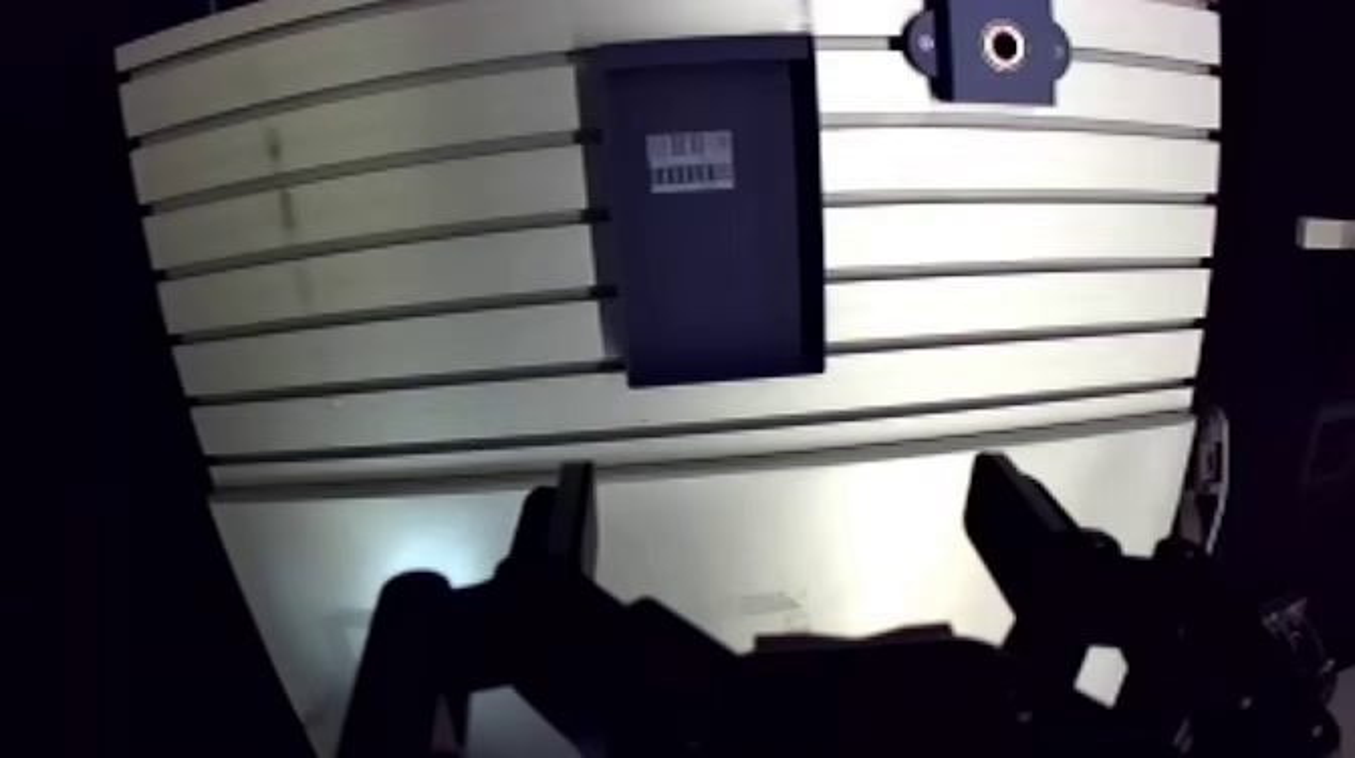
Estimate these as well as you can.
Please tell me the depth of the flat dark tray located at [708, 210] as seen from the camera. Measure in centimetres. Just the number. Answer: 46.5
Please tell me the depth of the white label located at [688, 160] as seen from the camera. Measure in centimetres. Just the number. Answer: 45.2
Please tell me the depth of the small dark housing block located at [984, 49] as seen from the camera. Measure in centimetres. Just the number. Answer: 40.7
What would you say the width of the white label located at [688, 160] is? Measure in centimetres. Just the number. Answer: 5.1
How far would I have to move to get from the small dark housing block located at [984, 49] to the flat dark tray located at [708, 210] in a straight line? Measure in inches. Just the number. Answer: 8.0
